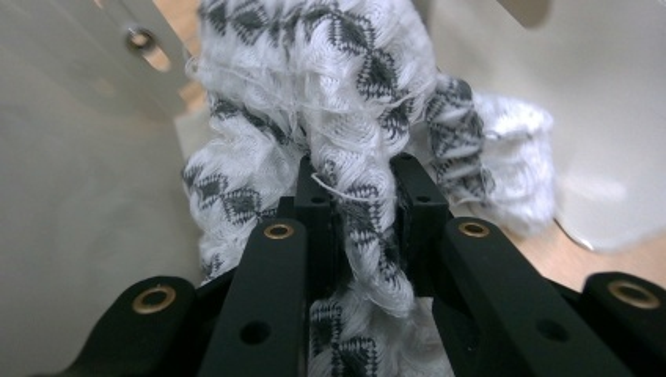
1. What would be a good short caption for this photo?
Gripper pinching patterned fabric
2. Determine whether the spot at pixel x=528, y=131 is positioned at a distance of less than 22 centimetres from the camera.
yes
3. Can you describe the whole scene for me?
A black robotic gripper is closed around a bunched-up white fabric with a dark grey diamond-like pattern. Smooth pale grey surfaces stand on either side, and bits of a light tan surface show behind and below the fabric.
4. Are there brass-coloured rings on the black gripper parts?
Yes, several brass-coloured rings are visible on the black parts.
